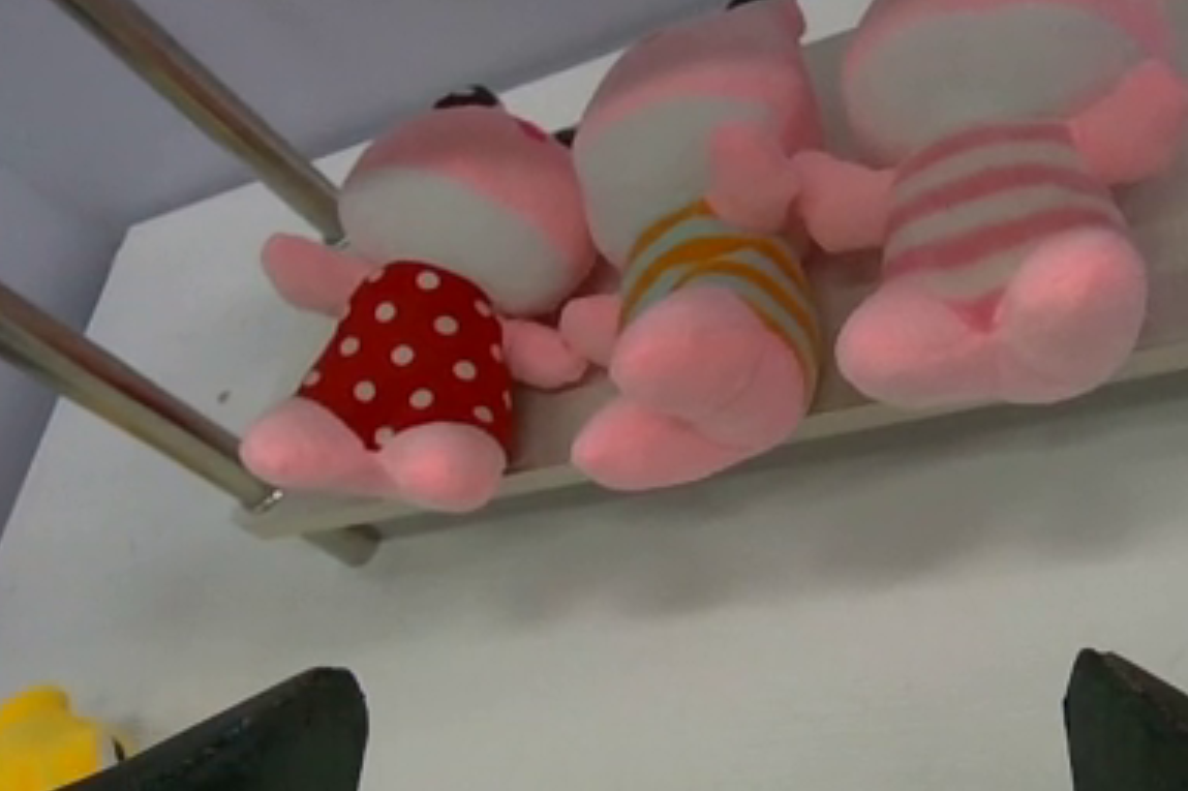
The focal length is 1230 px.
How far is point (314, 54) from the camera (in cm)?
76.8
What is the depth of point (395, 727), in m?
0.562
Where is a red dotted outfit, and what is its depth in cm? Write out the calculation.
Position in the image: (414, 355)
Edge pixels: (322, 352), (505, 360)
Size in pixels = √((505 - 322)² + (360 - 352)²) = 183 px
Actual size ≈ 7.1 cm
Distance from the camera = focal length × actual size / size in pixels = 1230 × 7.1 / 183 = 47.7 cm
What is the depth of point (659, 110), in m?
0.416
